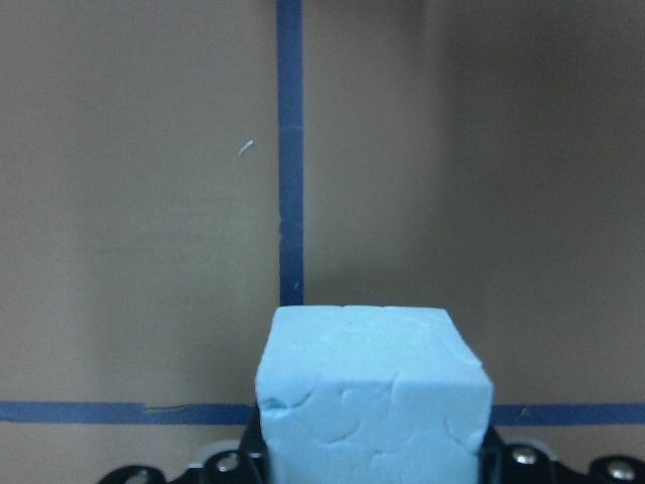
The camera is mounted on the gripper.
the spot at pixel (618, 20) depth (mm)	181
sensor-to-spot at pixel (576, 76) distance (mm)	184
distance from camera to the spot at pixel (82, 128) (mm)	187
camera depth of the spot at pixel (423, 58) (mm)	183
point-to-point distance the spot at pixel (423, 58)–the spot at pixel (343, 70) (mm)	32
